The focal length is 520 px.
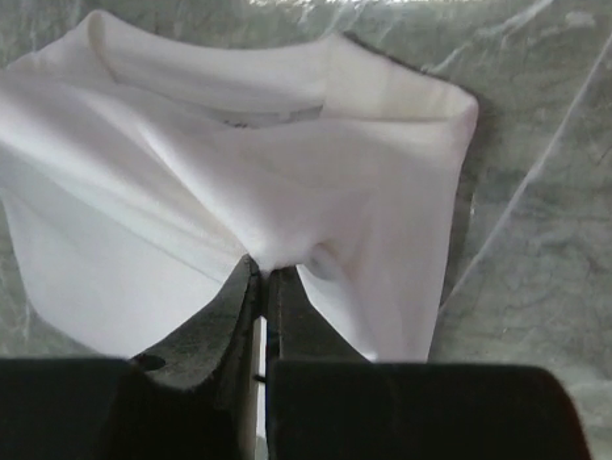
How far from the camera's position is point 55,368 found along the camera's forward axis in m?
0.03

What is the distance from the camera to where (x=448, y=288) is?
0.23 m

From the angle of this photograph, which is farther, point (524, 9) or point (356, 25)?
point (356, 25)

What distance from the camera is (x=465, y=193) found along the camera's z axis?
0.22 m

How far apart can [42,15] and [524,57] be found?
277mm

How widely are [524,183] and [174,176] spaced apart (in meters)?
0.13

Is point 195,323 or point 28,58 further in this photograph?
point 28,58

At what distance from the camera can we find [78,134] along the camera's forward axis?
177mm

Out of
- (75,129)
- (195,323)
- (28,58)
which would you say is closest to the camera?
(195,323)

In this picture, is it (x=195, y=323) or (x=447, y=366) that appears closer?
(x=447, y=366)

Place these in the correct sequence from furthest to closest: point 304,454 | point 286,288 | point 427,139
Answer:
point 427,139, point 286,288, point 304,454

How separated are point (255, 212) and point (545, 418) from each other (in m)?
0.12

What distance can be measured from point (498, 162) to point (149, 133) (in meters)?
0.13

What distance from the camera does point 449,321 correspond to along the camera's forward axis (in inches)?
9.46

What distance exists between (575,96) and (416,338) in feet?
0.38

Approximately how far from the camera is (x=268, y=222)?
143mm

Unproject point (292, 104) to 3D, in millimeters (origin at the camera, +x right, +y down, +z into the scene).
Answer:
(-7, -59, 240)

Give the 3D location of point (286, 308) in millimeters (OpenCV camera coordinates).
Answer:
(-4, 15, 102)

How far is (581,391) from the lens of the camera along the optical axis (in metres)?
0.22

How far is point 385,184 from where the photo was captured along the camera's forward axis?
0.653 feet

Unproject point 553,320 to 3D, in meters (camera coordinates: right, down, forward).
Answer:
(0.101, 0.037, 0.217)

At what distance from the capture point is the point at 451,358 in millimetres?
247

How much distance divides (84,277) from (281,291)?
249 mm
